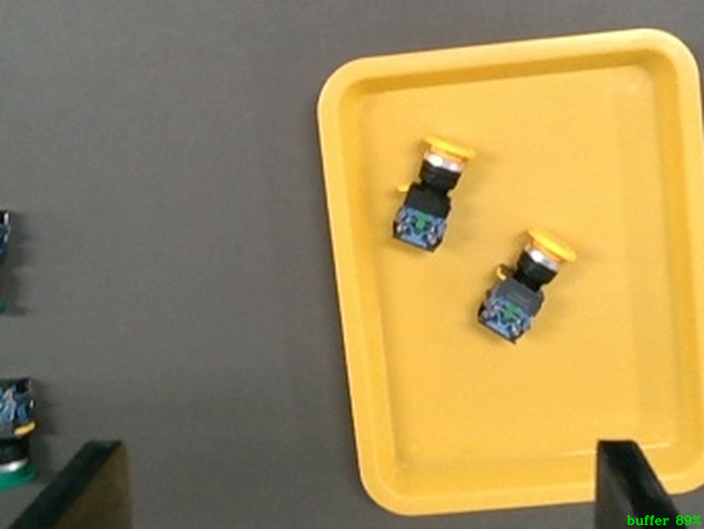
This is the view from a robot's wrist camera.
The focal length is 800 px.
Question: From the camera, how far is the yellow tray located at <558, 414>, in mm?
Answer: 607

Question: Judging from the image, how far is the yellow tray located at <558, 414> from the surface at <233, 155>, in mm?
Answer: 314

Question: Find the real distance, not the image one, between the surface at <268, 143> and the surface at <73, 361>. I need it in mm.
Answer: 232

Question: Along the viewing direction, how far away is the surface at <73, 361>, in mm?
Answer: 644

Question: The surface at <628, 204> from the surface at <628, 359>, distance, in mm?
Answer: 116

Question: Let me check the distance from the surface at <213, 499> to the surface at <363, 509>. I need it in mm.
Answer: 119

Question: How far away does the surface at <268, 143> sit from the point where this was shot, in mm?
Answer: 595

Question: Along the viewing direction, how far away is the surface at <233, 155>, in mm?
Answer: 600

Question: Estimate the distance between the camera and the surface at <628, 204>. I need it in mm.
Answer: 571

